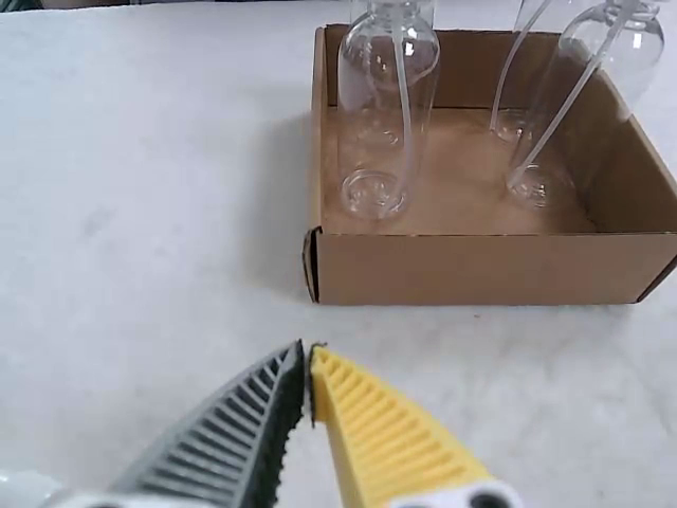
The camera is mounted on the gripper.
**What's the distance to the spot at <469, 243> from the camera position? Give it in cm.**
The camera is 20.8cm from the spot at <469, 243>.

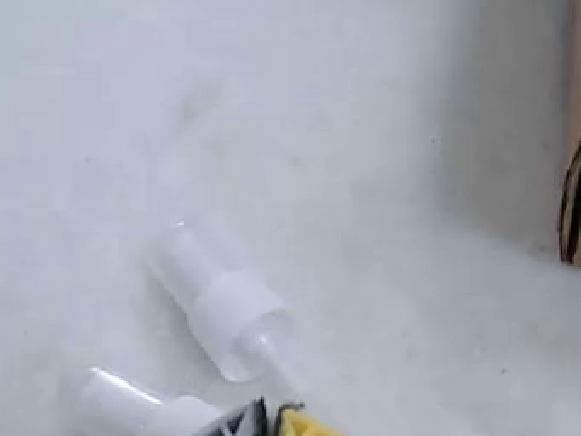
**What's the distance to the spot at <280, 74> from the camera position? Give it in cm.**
The camera is 25.5cm from the spot at <280, 74>.

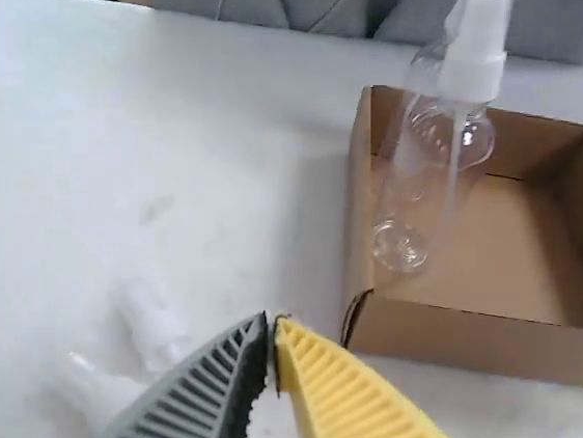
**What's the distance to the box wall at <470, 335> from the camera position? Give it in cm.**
The camera is 20.5cm from the box wall at <470, 335>.

